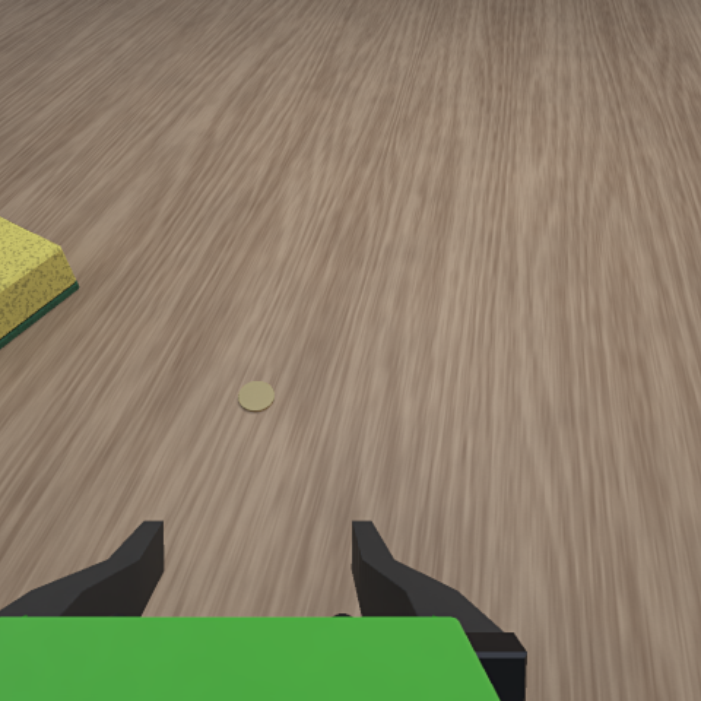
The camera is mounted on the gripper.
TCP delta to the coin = left: 1 centimetre, up: 1 centimetre, forward: 17 centimetres
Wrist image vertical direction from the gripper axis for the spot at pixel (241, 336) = up
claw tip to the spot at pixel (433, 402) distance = 19 centimetres
